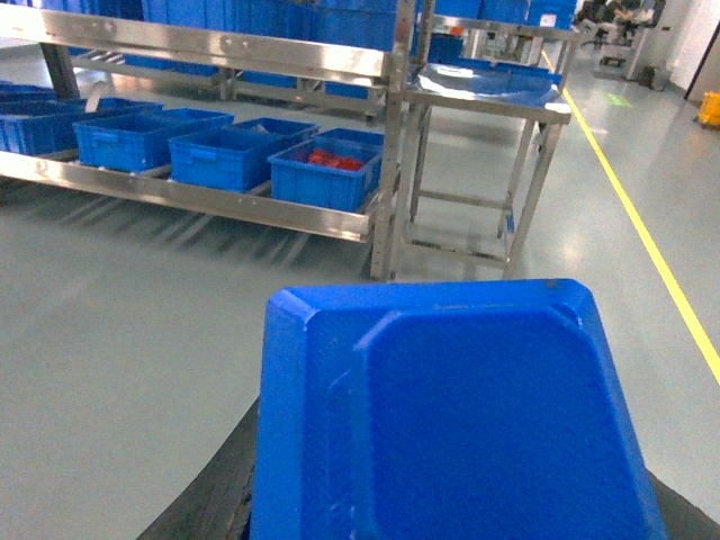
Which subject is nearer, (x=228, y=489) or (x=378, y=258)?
(x=228, y=489)

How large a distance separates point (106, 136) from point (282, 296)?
210.1cm

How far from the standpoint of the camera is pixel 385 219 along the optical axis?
1.77 metres

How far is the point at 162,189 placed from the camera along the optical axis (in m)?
1.76

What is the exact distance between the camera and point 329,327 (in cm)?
6.3

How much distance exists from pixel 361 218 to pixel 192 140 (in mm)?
826

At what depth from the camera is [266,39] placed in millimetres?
1372

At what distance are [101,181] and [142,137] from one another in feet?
0.79

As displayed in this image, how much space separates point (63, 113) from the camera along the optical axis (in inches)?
79.61

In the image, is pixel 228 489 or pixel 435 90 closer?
pixel 228 489

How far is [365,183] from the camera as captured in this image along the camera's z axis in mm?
1718

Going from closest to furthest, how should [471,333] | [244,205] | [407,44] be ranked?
[471,333], [407,44], [244,205]

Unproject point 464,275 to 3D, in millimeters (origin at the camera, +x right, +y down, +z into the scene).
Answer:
(417, -25, 2028)

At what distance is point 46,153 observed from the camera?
6.214 ft

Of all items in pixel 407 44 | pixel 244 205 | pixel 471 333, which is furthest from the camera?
pixel 244 205

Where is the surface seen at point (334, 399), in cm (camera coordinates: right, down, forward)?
(-0.5, 1.6, 6.0)

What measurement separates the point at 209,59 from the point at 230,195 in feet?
1.55

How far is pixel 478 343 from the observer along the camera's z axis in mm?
61

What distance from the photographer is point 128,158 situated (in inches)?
72.17

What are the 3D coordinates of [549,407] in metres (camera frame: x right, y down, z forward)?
(0.024, 0.017, 0.061)

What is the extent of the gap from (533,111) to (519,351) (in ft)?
5.24

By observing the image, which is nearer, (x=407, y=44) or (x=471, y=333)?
(x=471, y=333)
